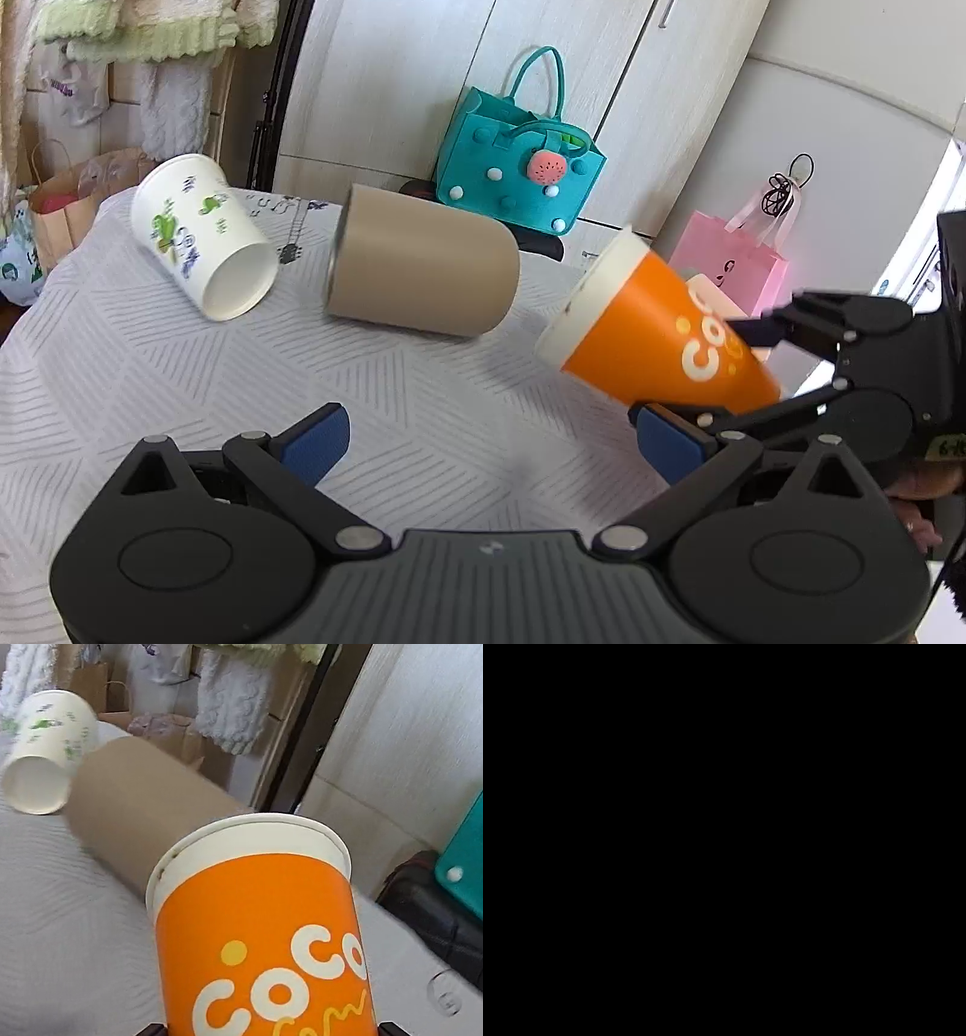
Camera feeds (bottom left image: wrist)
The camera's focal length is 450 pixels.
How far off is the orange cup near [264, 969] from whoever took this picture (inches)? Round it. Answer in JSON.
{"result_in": 5}
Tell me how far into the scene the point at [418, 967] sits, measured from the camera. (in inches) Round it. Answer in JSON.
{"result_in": 12}
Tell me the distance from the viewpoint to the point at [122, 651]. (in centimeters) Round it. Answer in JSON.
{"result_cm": 136}
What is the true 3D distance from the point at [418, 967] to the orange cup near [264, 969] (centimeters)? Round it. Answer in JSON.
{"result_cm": 22}
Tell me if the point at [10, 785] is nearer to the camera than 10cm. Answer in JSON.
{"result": false}
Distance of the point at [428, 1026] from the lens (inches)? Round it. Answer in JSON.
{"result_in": 10}
